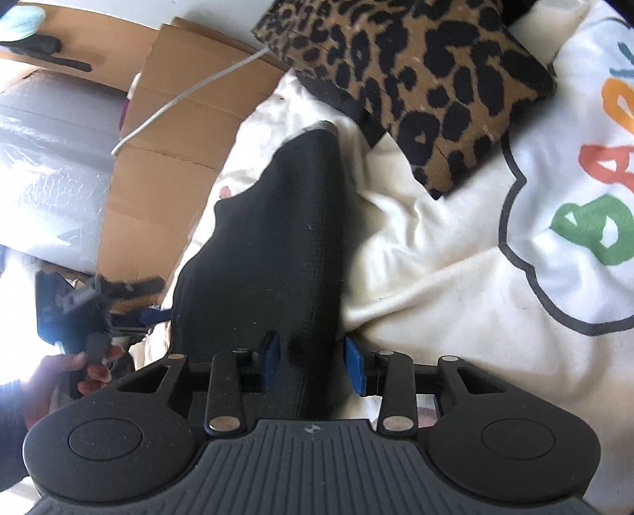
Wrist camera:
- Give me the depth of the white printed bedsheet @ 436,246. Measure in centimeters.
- About 12.9 cm.
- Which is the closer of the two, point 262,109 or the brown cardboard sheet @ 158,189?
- Point 262,109.
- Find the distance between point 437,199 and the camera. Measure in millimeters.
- About 126 mm.
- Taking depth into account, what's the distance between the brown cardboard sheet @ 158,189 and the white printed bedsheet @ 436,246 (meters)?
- About 0.564 m.
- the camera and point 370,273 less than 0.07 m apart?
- No.
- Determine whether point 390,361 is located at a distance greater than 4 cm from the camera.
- Yes.
